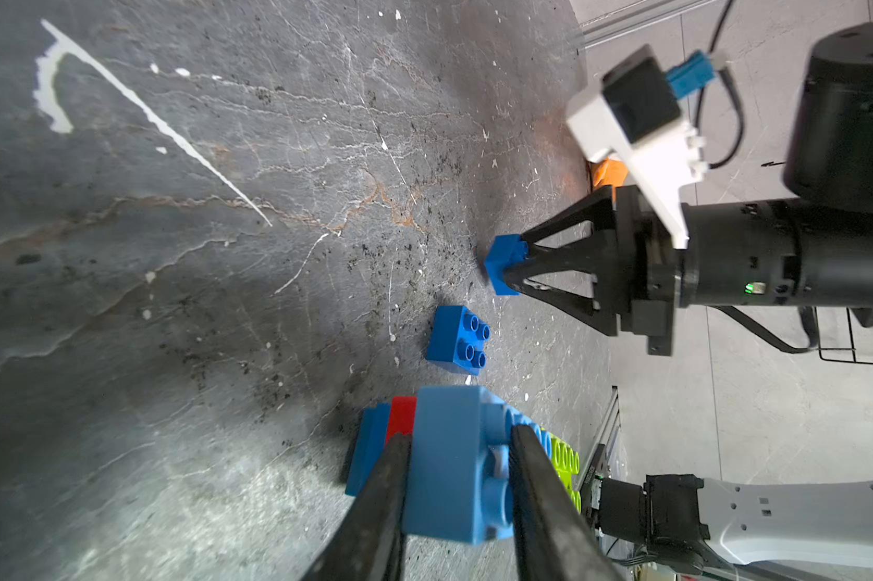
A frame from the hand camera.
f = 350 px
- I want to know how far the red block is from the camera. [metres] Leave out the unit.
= 0.129
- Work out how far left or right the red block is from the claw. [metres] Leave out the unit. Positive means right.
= -0.020
